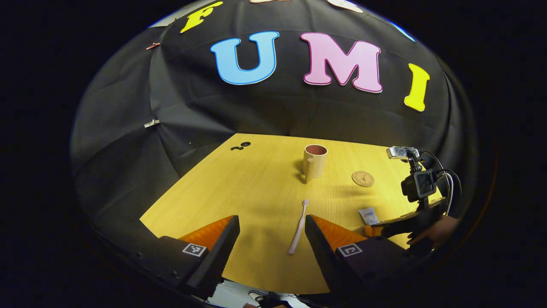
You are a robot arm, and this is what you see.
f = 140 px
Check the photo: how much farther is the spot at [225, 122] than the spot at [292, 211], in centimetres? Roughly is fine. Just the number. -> 39
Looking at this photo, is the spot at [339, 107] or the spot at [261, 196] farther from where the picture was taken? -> spot at [339, 107]
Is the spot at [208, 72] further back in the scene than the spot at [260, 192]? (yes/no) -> Yes.
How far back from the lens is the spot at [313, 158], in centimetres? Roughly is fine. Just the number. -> 41
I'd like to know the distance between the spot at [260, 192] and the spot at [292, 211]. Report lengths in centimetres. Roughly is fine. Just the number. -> 12
